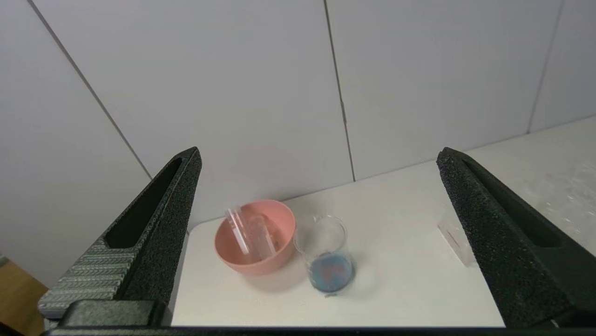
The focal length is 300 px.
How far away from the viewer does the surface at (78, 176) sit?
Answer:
About 22.5 in
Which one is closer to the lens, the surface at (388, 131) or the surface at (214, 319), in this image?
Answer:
The surface at (214, 319)
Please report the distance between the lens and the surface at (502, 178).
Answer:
About 22.9 in
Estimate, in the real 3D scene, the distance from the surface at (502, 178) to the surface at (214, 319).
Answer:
About 23.3 in
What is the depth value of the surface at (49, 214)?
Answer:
About 24.1 in
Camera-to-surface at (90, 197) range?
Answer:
About 23.7 in
